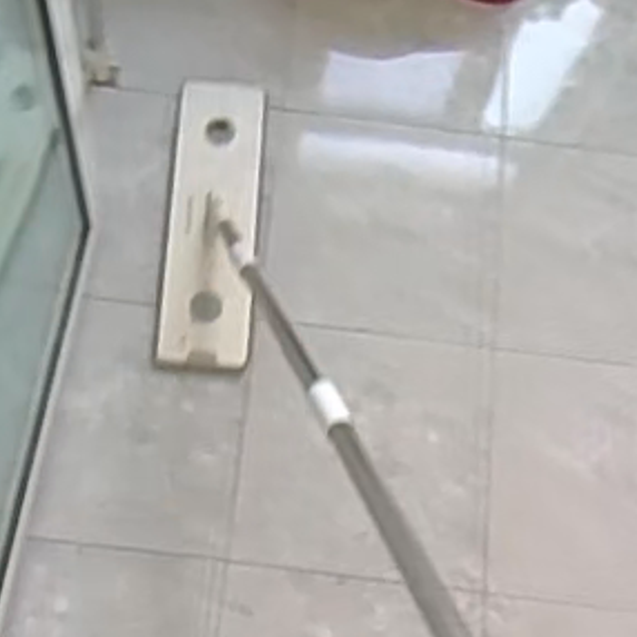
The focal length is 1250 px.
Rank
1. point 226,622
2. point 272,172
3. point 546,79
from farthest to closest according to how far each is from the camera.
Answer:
1. point 546,79
2. point 272,172
3. point 226,622

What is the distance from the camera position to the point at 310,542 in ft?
4.574

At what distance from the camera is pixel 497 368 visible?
1482 mm

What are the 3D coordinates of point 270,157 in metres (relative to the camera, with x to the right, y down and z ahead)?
(-0.059, -0.198, 1.525)

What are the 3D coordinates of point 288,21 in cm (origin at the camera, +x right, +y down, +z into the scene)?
(-3.9, -38.9, 161.8)

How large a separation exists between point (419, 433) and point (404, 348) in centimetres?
10.2

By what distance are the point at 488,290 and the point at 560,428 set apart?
183mm

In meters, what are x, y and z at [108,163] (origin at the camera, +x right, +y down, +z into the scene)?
(-0.257, -0.189, 1.512)

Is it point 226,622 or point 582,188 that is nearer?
point 226,622

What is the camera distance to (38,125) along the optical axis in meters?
1.503

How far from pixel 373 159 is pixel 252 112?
0.527 feet

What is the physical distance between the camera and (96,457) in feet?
4.586

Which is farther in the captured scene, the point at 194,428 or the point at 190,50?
the point at 190,50

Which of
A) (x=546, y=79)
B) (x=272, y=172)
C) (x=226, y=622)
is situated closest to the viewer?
(x=226, y=622)

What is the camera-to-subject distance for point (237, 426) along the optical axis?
142.4 centimetres

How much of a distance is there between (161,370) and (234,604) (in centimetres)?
27.4

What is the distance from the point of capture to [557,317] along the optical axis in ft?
4.926

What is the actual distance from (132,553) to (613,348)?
608 mm

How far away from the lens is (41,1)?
1016 mm

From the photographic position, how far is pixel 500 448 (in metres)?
1.449

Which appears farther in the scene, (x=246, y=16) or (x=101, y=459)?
(x=246, y=16)

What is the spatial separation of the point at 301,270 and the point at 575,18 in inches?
57.46

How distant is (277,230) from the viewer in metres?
1.498
